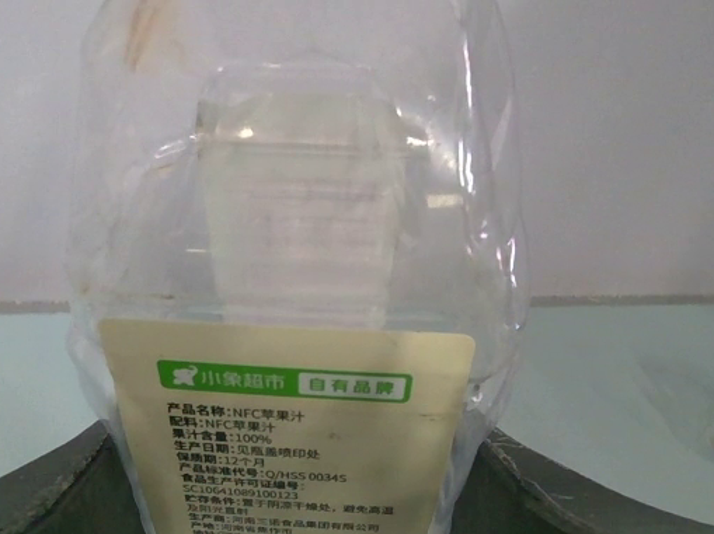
tool tip to the cream label at (288, 463): 5.1 cm
